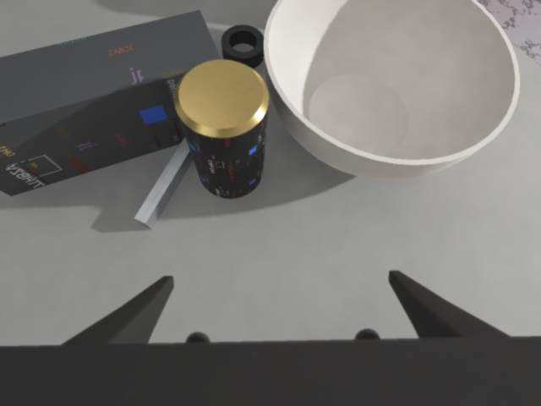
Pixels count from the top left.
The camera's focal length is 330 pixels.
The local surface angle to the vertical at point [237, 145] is 0°.
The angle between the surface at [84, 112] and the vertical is 0°.
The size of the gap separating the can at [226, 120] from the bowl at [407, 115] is 1.3 cm.
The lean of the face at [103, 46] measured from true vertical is 90°.
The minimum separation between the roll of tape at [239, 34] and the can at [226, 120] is 9.8 cm.
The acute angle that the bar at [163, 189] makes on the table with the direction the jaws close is 65°.
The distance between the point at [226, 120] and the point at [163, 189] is 12.0 cm.
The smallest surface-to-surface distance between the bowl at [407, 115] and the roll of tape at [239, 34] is 4.3 cm.
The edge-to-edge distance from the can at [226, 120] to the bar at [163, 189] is 0.8 cm.
